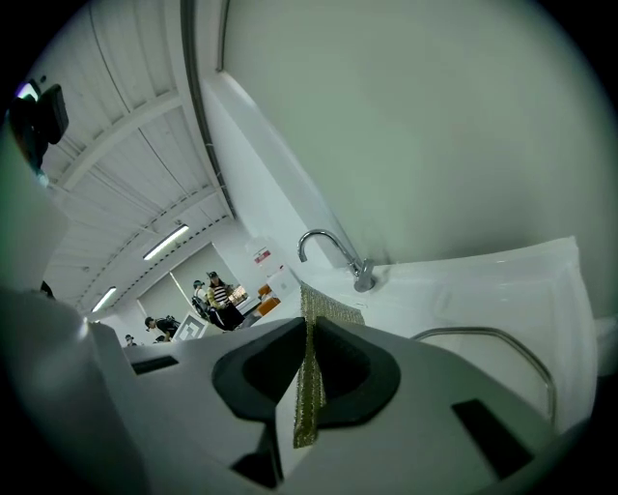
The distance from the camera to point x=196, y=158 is 65.9 inches.
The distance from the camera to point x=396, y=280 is 15.1 inches.
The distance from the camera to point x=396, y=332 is 10.6 inches.
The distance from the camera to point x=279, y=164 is 27.3 inches.
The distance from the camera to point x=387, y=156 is 14.5 inches.
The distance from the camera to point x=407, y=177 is 14.1 inches.
